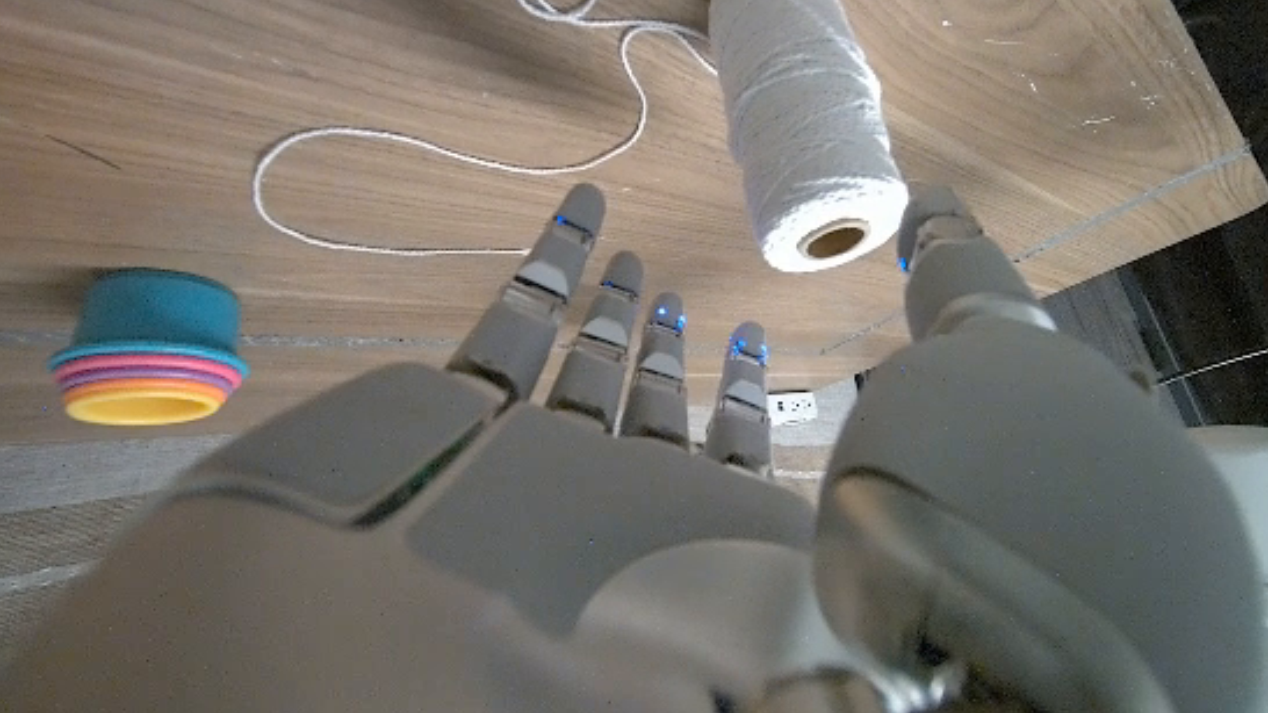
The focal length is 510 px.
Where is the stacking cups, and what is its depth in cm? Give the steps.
Pixel: (152, 342)
Edge pixels: (149, 270), (149, 426)
Apparent size = 426 - 270 = 156 px
Physical size ≈ 7.9 cm
Distance = focal length × physical size / apparent size = 510 × 7.9 / 156 = 25.8 cm
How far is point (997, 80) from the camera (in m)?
0.28
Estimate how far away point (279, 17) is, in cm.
16.9
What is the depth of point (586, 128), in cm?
24.4
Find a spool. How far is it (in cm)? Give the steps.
Pixel: (804, 103)
Edge pixels: (726, 125), (879, 85)
Apparent size = √((879 - 726)² + (125 - 85)²) = 158 px
Physical size ≈ 5.1 cm
Distance = focal length × physical size / apparent size = 510 × 5.1 / 158 = 16.5 cm
